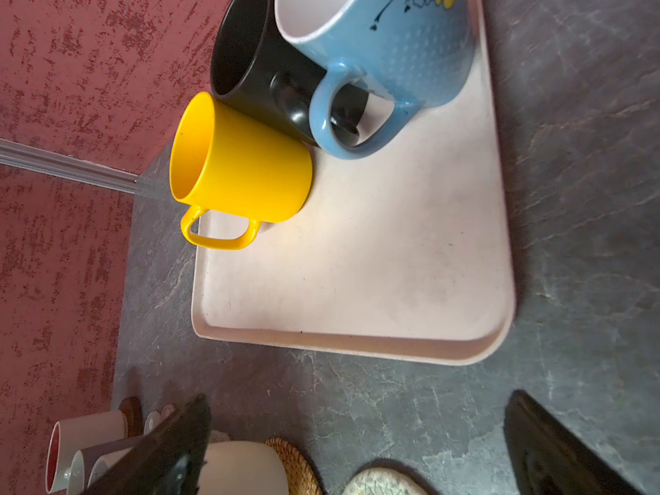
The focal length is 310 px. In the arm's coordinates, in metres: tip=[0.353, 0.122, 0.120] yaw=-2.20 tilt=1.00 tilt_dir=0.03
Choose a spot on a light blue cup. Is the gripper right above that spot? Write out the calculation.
Light blue cup: pixel (378, 23)
Where the gripper would land: (484, 371)
Error right in the image ~ 0.008 m (as if seen from straight overhead; perspective puts the point's pixel left of the landing spot)
Error up in the image ~ 0.140 m
Image right, in the arm's axes = (cos(yaw), sin(yaw)) = (cos(-2.20), sin(-2.20)) = (-0.589, -0.808)
Image up, in the arm's axes = (-sin(yaw), cos(yaw)) = (0.808, -0.589)
Move = error right * image right + error up * image up = 0.008 * (-0.589, -0.808) + 0.140 * (0.808, -0.589) = (0.108, -0.089) m
Target = tip + move = (0.353, 0.122) + (0.108, -0.089) = (0.461, 0.033) m
Length of the move = sqrt(0.108**2 + (-0.089)**2) = 0.140 m
Lined up (within 0.02 m)? 0.140 >= 0.02, so no
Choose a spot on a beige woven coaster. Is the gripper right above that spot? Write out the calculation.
Beige woven coaster: pixel (305, 491)
Where the gripper would land: (484, 371)
Error right in the image ~ -0.142 m
Error up in the image ~ -0.091 m
Image right, in the arm's axes = (cos(yaw), sin(yaw)) = (cos(-2.20), sin(-2.20)) = (-0.589, -0.808)
Image up, in the arm's axes = (-sin(yaw), cos(yaw)) = (0.808, -0.589)
Move = error right * image right + error up * image up = -0.142 * (-0.589, -0.808) + (-0.091) * (0.808, -0.589) = (0.010, 0.168) m
Target = tip + move = (0.353, 0.122) + (0.010, 0.168) = (0.363, 0.290) m
Length of the move = sqrt(0.010**2 + 0.168**2) = 0.168 m
Lined up (within 0.02 m)? 0.168 >= 0.02, so no
